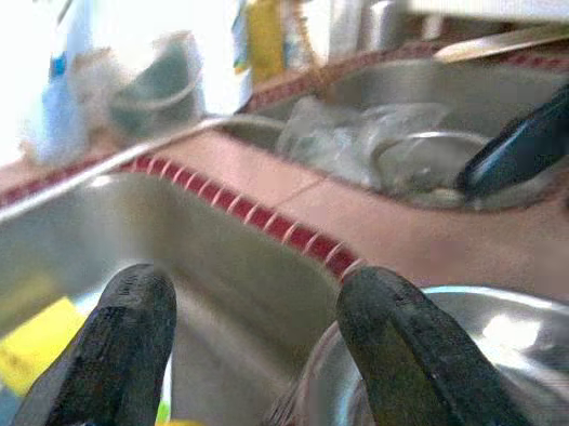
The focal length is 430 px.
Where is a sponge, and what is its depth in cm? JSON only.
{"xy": [29, 349], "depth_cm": 40.6}
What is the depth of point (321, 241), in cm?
29.3
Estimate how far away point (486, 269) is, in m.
0.252
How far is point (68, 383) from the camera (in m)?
0.062
